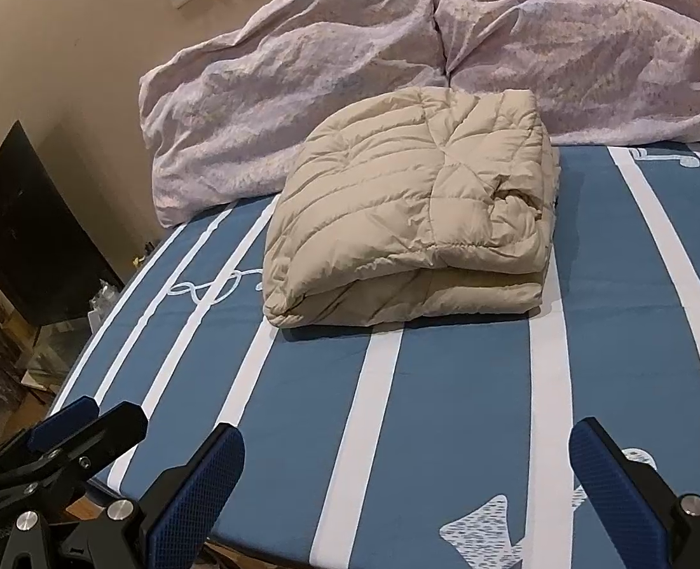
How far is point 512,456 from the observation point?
0.207 metres

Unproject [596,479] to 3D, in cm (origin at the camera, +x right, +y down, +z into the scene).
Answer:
(6.3, 5.1, 7.7)

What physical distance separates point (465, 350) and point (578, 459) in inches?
7.56

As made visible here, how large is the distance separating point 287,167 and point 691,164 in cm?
60.0

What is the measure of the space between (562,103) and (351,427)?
0.474 m

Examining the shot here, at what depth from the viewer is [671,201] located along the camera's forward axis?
1.008 ft

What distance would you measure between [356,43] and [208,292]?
0.414 metres

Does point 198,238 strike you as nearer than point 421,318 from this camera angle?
No

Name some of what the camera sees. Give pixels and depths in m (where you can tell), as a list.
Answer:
- beige quilted puffer jacket [415,230]: 0.292 m
- dark screen [34,230]

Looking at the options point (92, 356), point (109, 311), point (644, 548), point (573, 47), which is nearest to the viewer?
point (644, 548)

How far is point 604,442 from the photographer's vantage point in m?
0.079

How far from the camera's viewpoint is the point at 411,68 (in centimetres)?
51.9

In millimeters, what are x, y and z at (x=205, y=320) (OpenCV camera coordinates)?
(-176, 41, 451)

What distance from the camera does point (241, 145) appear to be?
0.642m

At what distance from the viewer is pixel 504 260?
0.879 feet

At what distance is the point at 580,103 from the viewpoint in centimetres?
41.7

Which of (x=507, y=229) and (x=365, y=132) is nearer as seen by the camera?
(x=507, y=229)

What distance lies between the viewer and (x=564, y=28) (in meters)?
0.367
